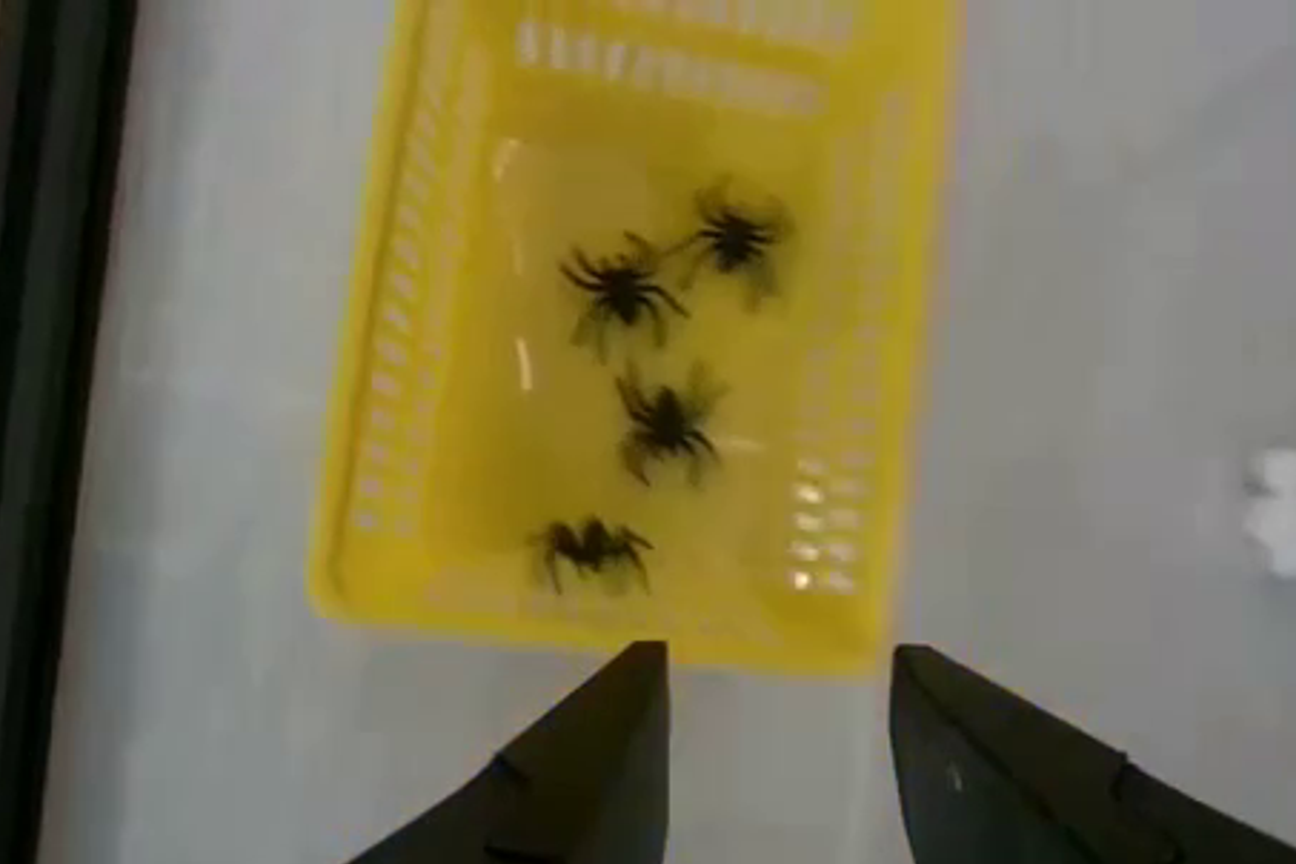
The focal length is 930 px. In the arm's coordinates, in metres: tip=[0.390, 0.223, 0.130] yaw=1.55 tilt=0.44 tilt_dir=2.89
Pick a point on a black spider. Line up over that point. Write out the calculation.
Black spider: at (670, 416)
Spot straight below the gripper: (712, 650)
Offset right in the image ≈ -0.005 m
Offset up in the image ≈ 0.057 m
Image right, in the arm's axes = (cos(yaw), sin(yaw)) = (cos(1.55), sin(1.55)) = (0.021, 1.000)
Image up, in the arm's axes = (-sin(yaw), cos(yaw)) = (-1.000, 0.021)
Move = offset right × image right + offset up × image up = -0.005 × (0.021, 1.000) + 0.057 × (-1.000, 0.021) = (-0.057, -0.004) m
New position = tip + move = (0.390, 0.223) + (-0.057, -0.004) = (0.333, 0.219) m
Distance to move = √((-0.057)² + (-0.004)²) = 0.057 m
Lined up already (within 0.02 m)? 0.057 ≥ 0.02, so no
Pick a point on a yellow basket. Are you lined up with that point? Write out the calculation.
Yellow basket: at (573, 110)
Spot straight below the gripper: (712, 650)
Offset right in the image ≈ -0.031 m
Offset up in the image ≈ 0.134 m
Image right, in the arm's axes = (cos(yaw), sin(yaw)) = (cos(1.55), sin(1.55)) = (0.021, 1.000)
Image up, in the arm's axes = (-sin(yaw), cos(yaw)) = (-1.000, 0.021)
Move = offset right × image right + offset up × image up = -0.031 × (0.021, 1.000) + 0.134 × (-1.000, 0.021) = (-0.135, -0.028) m
New position = tip + move = (0.390, 0.223) + (-0.135, -0.028) = (0.255, 0.195) m
Distance to move = √((-0.135)² + (-0.028)²) = 0.138 m
Lined up (within 0.02 m)? 0.138 ≥ 0.02, so no
